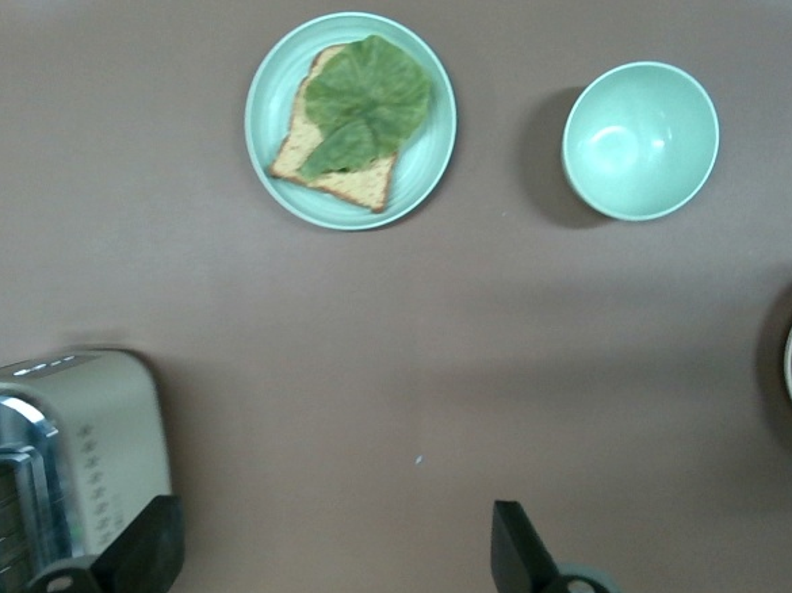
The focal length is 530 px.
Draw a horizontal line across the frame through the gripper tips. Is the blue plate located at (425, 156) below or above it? Above.
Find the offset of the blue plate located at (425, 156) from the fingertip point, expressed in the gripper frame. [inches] Right 2.5 in, up 7.9 in, forward 14.4 in.
